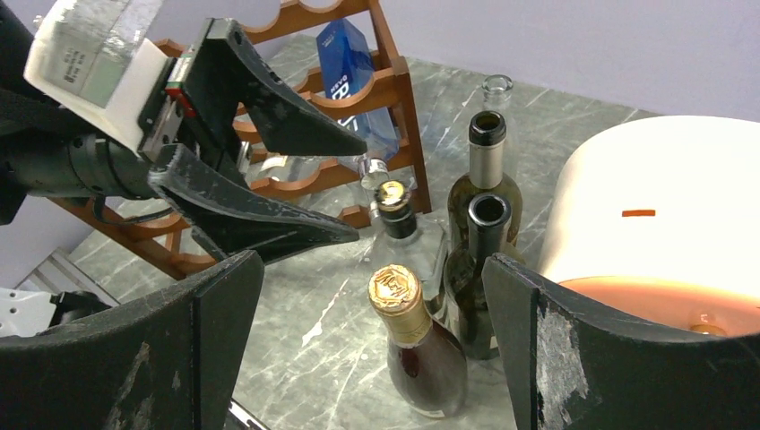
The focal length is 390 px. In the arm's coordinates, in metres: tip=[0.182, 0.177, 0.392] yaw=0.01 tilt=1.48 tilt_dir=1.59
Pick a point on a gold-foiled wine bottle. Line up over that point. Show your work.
Gold-foiled wine bottle: at (405, 313)
Where the gripper would land: (414, 354)
Error right in the image: about 0.003 m
Error up in the image: about 0.006 m
Image right, in the arm's axes = (cos(yaw), sin(yaw)) = (cos(0.01), sin(0.01)) = (1.000, 0.010)
Image up, in the arm's axes = (-sin(yaw), cos(yaw)) = (-0.010, 1.000)
Move = error right * image right + error up * image up = 0.003 * (1.000, 0.010) + 0.006 * (-0.010, 1.000) = (0.003, 0.006) m
New position = tip + move = (0.182, 0.177) + (0.003, 0.006) = (0.185, 0.183) m
Length of the move = sqrt(0.003^2 + 0.006^2) = 0.007 m
Lined up before moving (within 0.02 m)? 0.007 < 0.02, so yes
